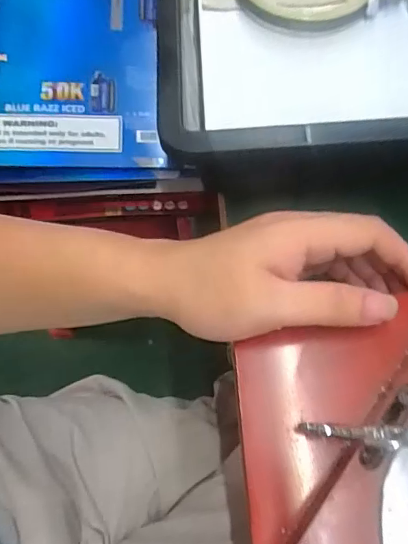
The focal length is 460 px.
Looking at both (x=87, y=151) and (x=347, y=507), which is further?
(x=87, y=151)

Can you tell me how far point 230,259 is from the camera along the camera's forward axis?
0.794ft

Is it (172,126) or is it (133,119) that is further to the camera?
(133,119)

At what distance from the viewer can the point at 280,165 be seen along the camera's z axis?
291mm

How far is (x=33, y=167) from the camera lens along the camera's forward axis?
49.5 centimetres

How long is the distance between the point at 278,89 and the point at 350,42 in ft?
0.254

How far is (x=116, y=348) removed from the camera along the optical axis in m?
1.122

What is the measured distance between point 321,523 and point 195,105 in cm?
27.4

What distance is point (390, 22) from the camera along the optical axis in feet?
1.285

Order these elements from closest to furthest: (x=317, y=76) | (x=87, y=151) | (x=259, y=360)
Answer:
(x=259, y=360) → (x=317, y=76) → (x=87, y=151)

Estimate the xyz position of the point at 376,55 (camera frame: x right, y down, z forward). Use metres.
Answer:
(0.154, -0.191, 0.398)

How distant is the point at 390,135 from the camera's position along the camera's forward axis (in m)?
0.259

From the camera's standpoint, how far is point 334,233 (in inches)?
9.61

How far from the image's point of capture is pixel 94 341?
3.677 feet

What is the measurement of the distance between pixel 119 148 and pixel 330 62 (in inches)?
8.90

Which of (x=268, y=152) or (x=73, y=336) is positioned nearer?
(x=268, y=152)

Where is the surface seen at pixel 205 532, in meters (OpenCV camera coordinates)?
(0.003, 0.199, 0.353)

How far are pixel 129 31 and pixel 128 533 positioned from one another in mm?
521

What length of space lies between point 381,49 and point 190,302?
1.002 ft

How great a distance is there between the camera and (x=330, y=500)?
0.193 m

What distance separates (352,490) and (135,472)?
0.278 metres

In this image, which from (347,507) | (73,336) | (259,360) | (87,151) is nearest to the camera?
(347,507)

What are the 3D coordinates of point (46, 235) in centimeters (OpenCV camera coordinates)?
(-9.1, -2.1, 29.2)
